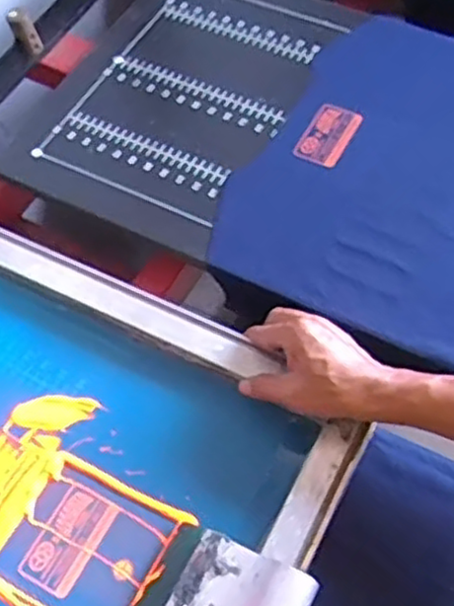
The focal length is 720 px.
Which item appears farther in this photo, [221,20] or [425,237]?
[221,20]

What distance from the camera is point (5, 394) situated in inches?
25.43

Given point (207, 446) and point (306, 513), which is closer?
point (306, 513)

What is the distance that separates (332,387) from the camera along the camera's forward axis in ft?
1.747

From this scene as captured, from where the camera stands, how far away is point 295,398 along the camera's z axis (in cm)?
55.3

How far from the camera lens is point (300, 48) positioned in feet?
2.685

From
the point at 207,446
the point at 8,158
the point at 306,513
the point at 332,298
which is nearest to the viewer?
the point at 306,513

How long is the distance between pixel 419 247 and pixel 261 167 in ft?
0.600

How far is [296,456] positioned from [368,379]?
101 millimetres

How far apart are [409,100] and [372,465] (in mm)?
399

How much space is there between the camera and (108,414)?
24.39 inches

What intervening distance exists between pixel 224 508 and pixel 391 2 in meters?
0.663

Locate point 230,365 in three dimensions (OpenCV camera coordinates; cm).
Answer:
(0.4, 5.3, 60.6)

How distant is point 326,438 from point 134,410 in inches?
6.56

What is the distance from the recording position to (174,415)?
2.004ft

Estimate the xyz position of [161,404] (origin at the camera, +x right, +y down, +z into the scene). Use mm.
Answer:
(-56, 87, 618)

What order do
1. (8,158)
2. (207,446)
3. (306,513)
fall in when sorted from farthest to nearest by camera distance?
(8,158)
(207,446)
(306,513)

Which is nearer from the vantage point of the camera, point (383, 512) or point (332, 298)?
point (383, 512)

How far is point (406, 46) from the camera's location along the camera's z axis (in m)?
0.799

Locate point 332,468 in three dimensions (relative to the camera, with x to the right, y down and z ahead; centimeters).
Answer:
(8.3, 13.0, 55.9)

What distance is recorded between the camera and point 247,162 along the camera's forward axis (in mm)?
744

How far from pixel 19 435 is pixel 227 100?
0.415m

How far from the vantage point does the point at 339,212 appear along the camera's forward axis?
0.706 metres
